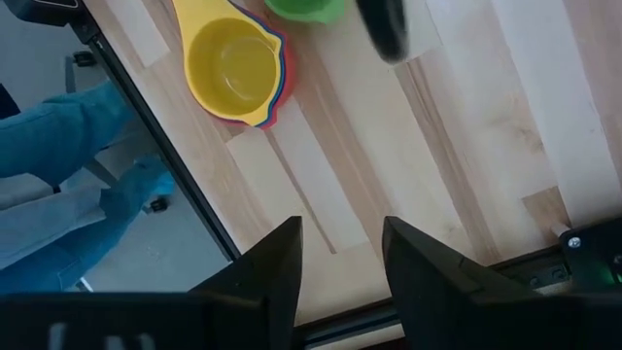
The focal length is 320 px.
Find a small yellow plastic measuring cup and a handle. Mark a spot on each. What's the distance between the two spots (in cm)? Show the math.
Small yellow plastic measuring cup: at (234, 52), depth ≈ 26.7 cm
Handle: at (383, 16), depth ≈ 25.8 cm
Gap across the image ≈ 12.6 cm
Depth gap = 26.7 − 25.8 = 0.9 cm
Distance = √(gap across the image² + depth gap²) = √(12.6² + 0.9²) = 12.6 cm
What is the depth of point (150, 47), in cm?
30.1
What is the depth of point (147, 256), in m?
1.350
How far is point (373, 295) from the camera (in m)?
0.341
